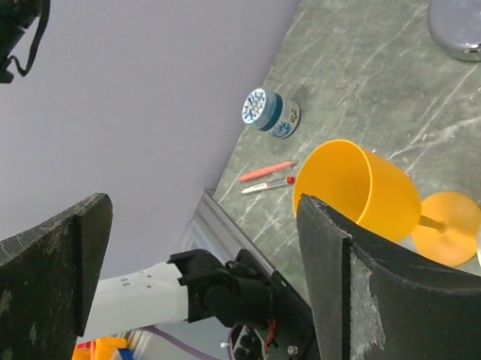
<question>Give the depth of the blue-white jar relative to the camera.</question>
<answer>About 62.3 cm from the camera.</answer>
<question>The blue-white jar — how wide is it in reality?</question>
<answer>It measures about 6.1 cm.</answer>
<question>How long is the blue-white jar from one end to the other?</question>
<answer>9.0 cm.</answer>
